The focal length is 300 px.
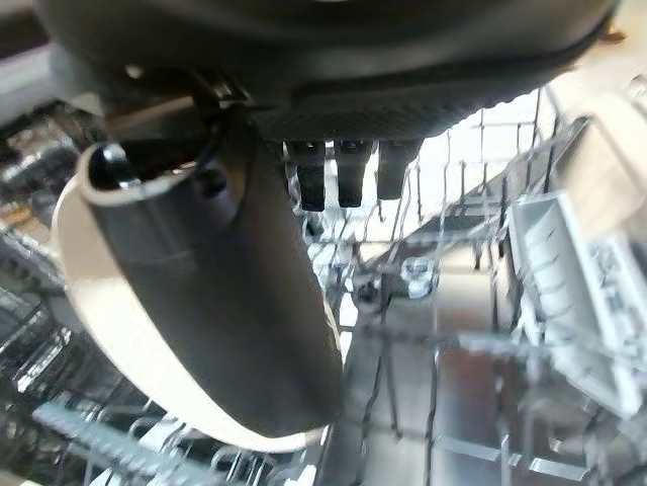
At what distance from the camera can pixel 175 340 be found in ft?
0.242

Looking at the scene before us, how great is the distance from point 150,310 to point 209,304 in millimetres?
16

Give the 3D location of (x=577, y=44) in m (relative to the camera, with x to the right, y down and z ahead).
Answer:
(0.039, -0.032, 0.046)

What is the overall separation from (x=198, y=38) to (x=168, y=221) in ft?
0.092

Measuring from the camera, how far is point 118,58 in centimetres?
4.5

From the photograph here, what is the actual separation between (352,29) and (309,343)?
7.3cm

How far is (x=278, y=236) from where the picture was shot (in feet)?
0.222

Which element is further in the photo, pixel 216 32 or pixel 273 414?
pixel 273 414

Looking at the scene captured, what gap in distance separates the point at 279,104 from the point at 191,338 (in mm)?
55

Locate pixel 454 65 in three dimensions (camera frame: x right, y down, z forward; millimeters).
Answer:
(21, -30, 48)

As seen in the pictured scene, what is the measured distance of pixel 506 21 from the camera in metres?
0.042

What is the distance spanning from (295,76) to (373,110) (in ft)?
0.055

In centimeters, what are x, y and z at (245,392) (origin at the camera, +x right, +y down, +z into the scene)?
(-2.3, 4.0, 9.0)

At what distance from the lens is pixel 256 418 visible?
0.101 meters

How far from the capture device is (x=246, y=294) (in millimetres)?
65

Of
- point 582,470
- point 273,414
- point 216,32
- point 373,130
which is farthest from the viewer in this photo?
point 582,470

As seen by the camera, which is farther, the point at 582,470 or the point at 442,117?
the point at 582,470

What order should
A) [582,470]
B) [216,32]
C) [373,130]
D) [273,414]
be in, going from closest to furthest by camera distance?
1. [216,32]
2. [373,130]
3. [273,414]
4. [582,470]

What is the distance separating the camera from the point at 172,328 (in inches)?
2.77

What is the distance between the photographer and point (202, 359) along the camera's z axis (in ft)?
0.254

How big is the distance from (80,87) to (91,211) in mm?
20

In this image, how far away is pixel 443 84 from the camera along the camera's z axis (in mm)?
51
